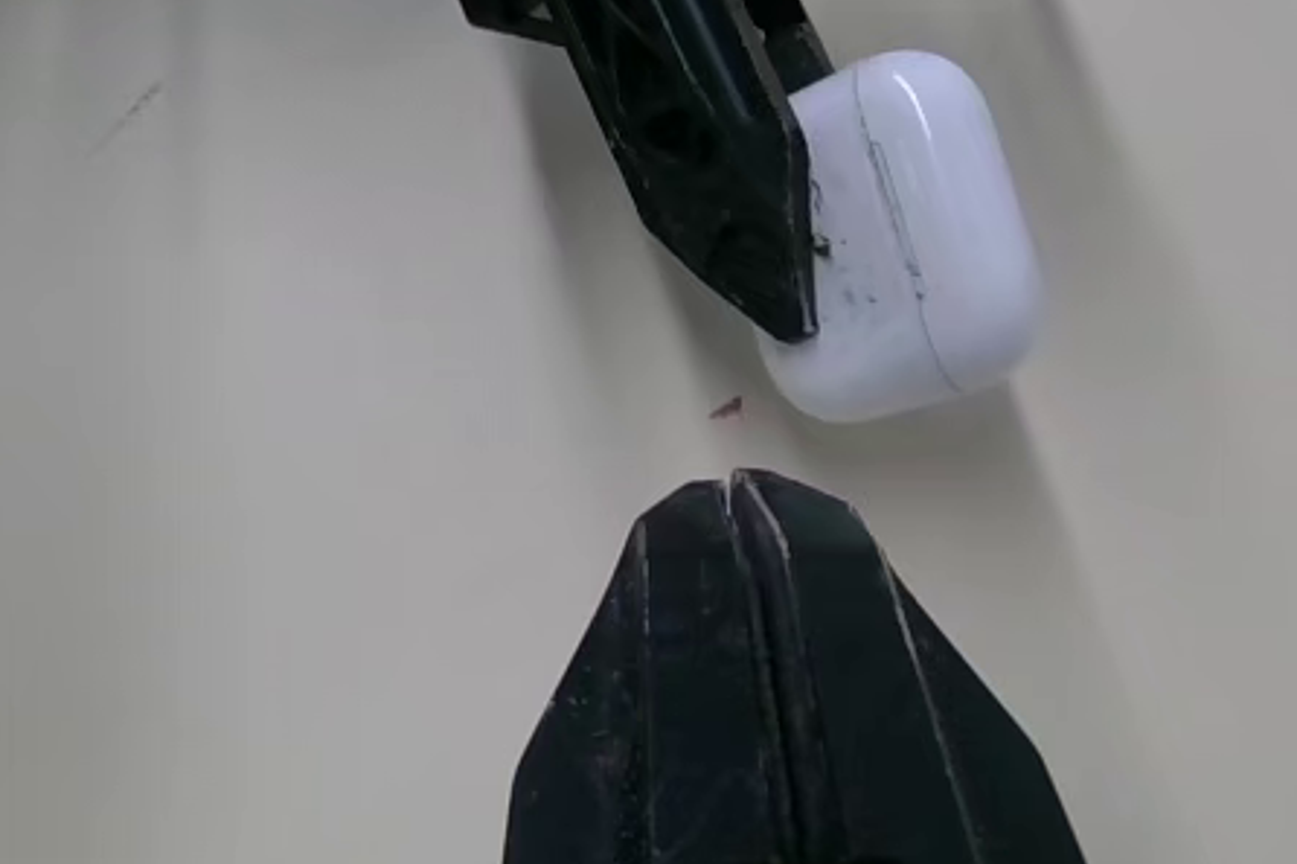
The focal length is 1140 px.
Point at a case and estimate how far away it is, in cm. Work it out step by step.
Location: (917, 266)
Endpoints: (833, 73), (928, 406)
Apparent size = √((928 - 833)² + (406 - 73)²) = 346 px
True size ≈ 5.2 cm
Distance = focal length · true size / apparent size = 1140 · 5.2 / 346 = 17.1 cm
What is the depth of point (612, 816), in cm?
6.2
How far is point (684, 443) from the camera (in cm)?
21.5
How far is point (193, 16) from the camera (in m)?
0.275
